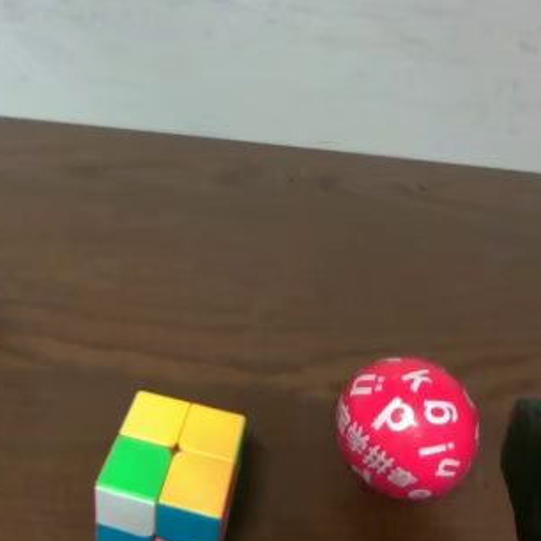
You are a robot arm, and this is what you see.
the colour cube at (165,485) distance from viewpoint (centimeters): 21.2
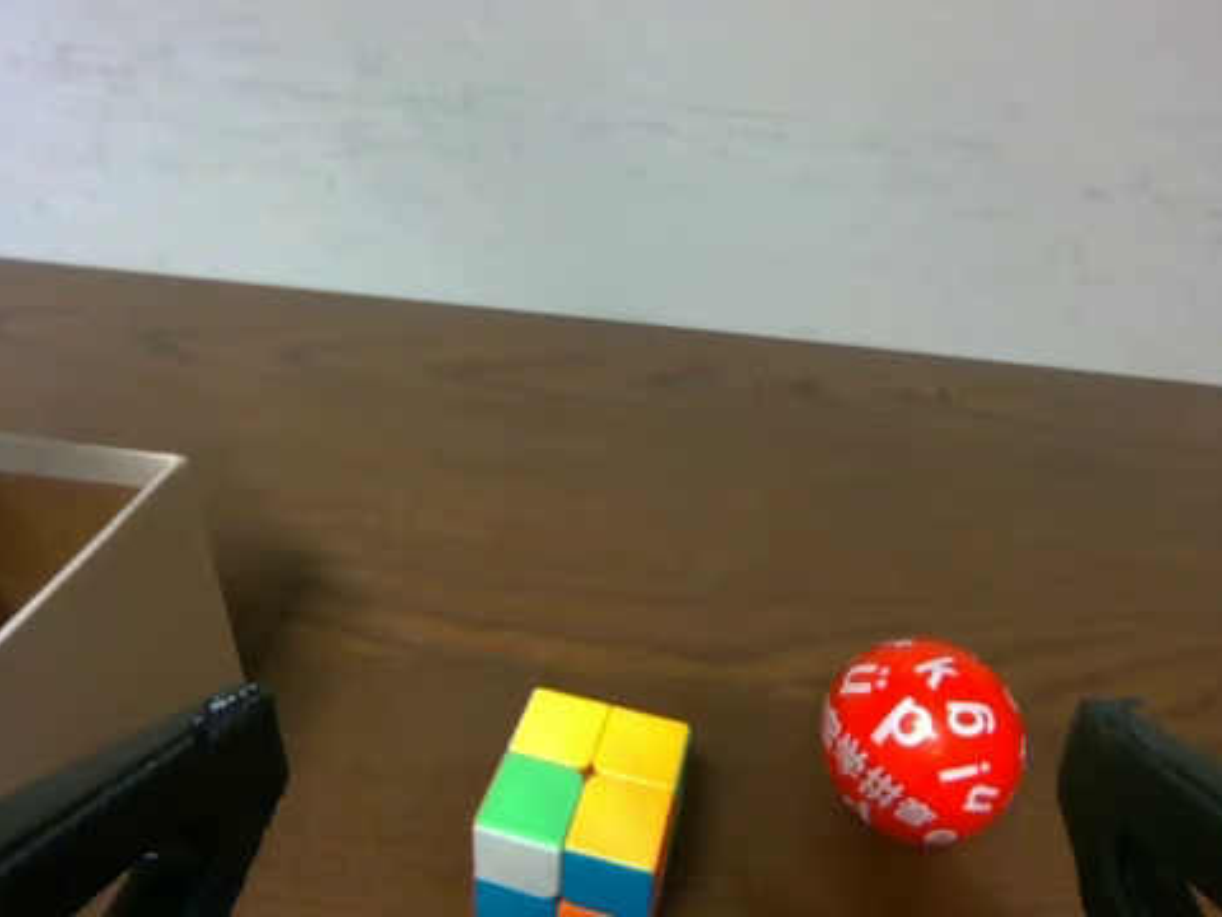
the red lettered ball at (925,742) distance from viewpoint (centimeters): 24.1
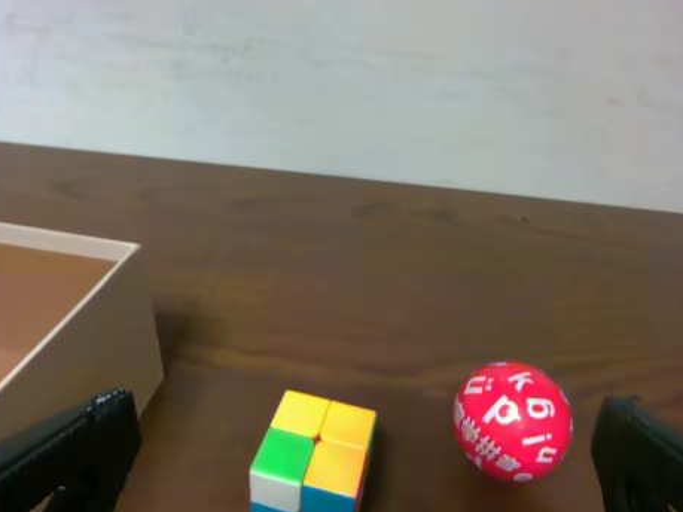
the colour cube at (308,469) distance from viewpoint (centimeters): 21.3
